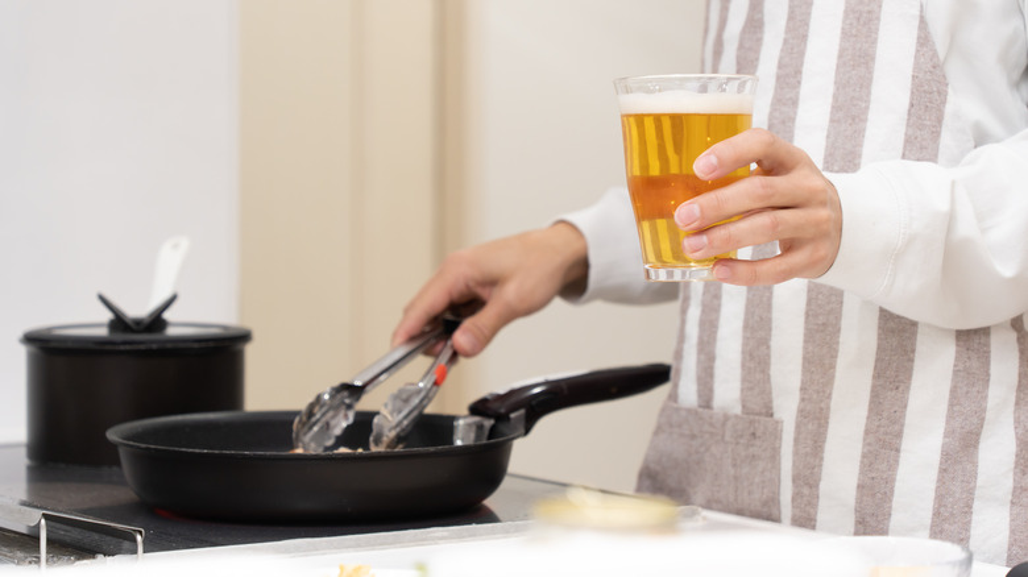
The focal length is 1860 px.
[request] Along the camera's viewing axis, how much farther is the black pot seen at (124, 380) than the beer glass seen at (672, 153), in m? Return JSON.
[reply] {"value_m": 0.35}
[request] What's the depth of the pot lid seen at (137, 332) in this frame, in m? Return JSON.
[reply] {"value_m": 1.49}
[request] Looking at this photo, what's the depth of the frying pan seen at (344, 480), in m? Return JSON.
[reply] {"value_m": 1.19}
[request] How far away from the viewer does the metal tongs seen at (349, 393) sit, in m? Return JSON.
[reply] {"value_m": 1.35}
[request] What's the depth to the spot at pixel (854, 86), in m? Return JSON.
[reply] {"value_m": 1.34}
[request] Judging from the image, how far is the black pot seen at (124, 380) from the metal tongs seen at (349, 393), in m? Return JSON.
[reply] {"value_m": 0.21}
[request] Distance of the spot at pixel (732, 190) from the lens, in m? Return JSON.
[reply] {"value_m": 1.08}
